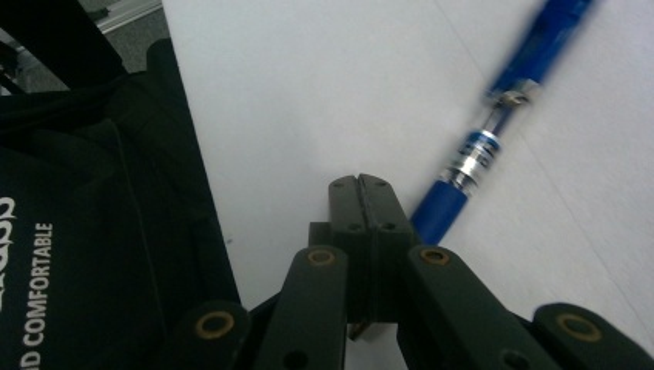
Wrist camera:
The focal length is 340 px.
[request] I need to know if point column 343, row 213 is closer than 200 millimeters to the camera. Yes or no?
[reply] Yes.
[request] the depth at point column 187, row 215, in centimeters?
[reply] Approximately 18.7 centimeters.
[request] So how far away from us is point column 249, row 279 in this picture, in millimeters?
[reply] Approximately 116 millimeters.
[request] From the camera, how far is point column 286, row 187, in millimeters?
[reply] Approximately 122 millimeters.
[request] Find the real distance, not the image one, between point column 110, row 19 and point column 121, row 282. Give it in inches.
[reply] Approximately 48.7 inches.
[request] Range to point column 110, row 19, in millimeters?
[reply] Approximately 1061 millimeters.
